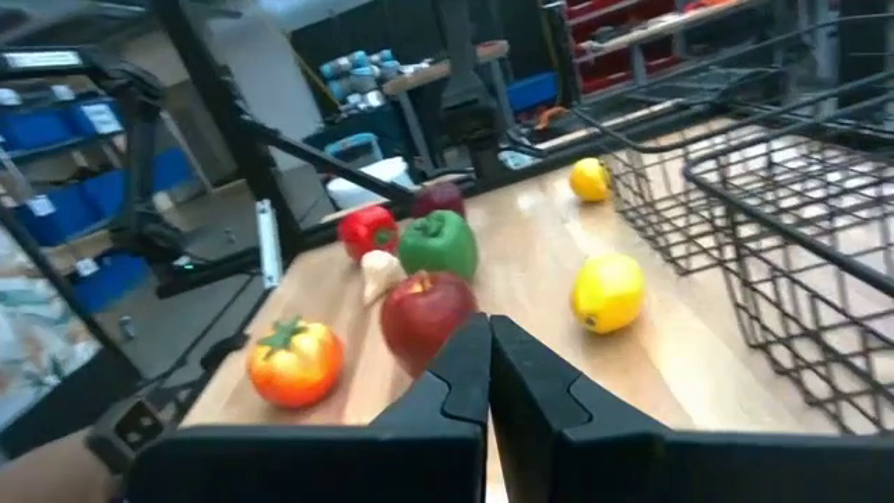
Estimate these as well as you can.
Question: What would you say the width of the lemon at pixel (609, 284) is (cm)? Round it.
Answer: 5 cm

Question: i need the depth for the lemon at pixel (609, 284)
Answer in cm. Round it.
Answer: 32 cm

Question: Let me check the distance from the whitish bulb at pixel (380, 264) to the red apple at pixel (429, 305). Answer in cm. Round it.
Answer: 22 cm

